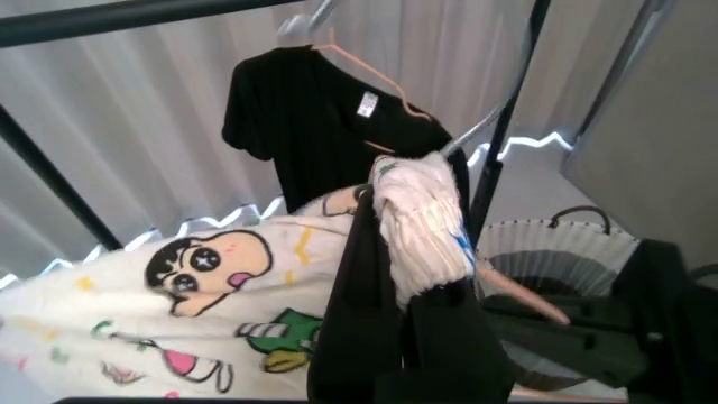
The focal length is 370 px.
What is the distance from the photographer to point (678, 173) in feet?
4.40

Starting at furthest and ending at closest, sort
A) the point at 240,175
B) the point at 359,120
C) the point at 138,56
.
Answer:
the point at 240,175
the point at 138,56
the point at 359,120

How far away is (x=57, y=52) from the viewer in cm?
93.9

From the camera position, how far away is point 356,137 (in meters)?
0.55

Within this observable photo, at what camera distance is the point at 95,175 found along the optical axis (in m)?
1.24

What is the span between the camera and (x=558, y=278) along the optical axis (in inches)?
46.33

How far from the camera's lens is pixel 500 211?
1.65m

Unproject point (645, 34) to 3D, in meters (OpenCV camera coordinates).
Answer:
(1.075, -0.640, 1.347)

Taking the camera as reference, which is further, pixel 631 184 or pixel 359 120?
pixel 631 184

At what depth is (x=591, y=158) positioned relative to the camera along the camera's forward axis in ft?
5.47

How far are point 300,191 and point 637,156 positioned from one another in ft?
4.82

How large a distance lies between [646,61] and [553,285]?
91.9 cm

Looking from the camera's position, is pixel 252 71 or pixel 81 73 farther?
pixel 81 73

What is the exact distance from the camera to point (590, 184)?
170.6cm

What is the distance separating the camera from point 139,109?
1.15m

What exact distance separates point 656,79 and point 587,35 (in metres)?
0.29

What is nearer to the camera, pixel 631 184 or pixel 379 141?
pixel 379 141

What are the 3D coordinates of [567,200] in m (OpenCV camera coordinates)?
(0.980, -0.021, 1.699)

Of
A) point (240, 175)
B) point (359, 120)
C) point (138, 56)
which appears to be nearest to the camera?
point (359, 120)

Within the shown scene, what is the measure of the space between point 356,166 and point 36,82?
977mm

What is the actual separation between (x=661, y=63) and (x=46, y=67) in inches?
76.92

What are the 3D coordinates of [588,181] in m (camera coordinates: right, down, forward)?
(1.091, -0.112, 1.714)

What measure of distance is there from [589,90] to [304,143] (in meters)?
1.61
